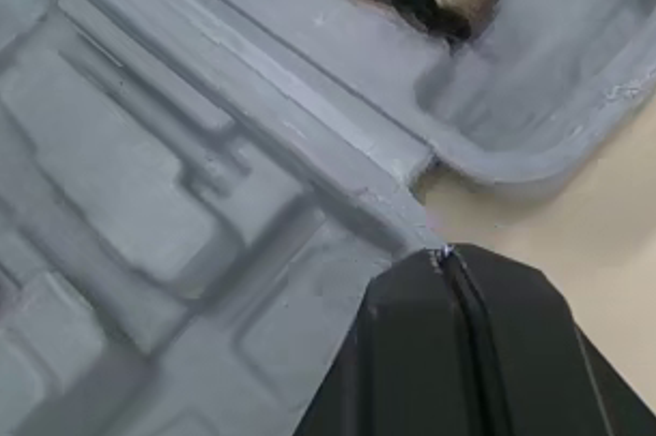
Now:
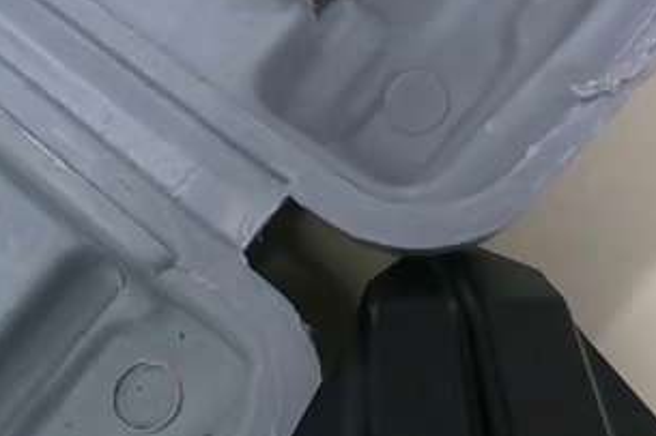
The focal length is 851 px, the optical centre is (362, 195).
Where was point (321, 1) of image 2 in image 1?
[453, 46]
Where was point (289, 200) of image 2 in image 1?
[435, 158]
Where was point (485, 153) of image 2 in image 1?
[552, 131]
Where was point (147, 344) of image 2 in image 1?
[342, 250]
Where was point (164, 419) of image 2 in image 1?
[351, 295]
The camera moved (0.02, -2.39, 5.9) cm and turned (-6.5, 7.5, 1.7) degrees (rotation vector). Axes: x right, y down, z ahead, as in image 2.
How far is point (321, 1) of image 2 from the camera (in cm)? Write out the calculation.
In image 1: (453, 46)
Lens distortion: small
Without the rotation = (453, 46) rotated by (6.5, -7.5, -1.7) degrees = (336, -56)
Parallax in y = -56 - 1 = -57 px
Pixels from centre = -56 - 195 = -251 px
Depth = (focal length * move down - pixels from centre * move ahead) / parallax = (851 * (-2.39) - (-251) * 5.9) / (-57) = (-2033.89 - (-1480.9)) / (-57) = -552.99 / (-57) = 9.7 cm
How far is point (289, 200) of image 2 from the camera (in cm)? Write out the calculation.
In image 1: (435, 158)
Lens distortion: small
Without the rotation = (435, 158) rotated by (6.5, -7.5, -1.7) degrees = (321, 60)
Parallax in y = 60 - 200 = -140 px
Pixels from centre = 60 - 195 = -135 px
Depth = (focal length * move down - pixels from centre * move ahead) / parallax = (851 * (-2.39) - (-135) * 5.9) / (-140) = (-2033.89 - (-796.5)) / (-140) = -1237.39 / (-140) = 8.8 cm
